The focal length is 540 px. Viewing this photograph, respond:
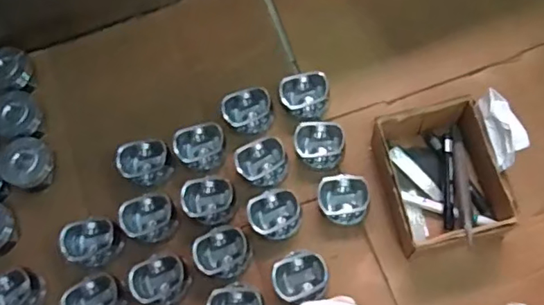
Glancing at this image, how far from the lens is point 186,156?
34.20 inches

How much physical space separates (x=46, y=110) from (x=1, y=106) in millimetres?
72

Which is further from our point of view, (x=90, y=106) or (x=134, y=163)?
(x=90, y=106)

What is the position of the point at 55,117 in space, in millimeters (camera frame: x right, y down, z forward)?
(-370, -61, 955)

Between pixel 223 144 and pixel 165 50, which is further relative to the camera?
pixel 165 50

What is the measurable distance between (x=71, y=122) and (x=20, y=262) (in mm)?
241

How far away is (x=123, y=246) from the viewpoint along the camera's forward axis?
0.842 m

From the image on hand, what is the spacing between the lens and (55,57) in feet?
3.167

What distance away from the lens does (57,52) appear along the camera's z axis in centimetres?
96.2

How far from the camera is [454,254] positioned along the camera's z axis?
0.803 meters

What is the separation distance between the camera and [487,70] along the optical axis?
0.865 metres

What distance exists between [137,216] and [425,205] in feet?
1.418

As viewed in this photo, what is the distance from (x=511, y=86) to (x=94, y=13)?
699 millimetres

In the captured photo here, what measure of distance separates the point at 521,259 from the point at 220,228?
1.468 ft

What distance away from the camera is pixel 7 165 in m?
0.861

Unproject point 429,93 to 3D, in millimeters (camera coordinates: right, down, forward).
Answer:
(256, -97, 858)

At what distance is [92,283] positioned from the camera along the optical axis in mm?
803

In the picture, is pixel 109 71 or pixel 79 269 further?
pixel 109 71

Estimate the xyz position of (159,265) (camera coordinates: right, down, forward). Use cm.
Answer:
(-16.2, 16.4, 80.7)

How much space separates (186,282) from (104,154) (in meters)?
0.277

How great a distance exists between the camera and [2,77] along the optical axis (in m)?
0.925
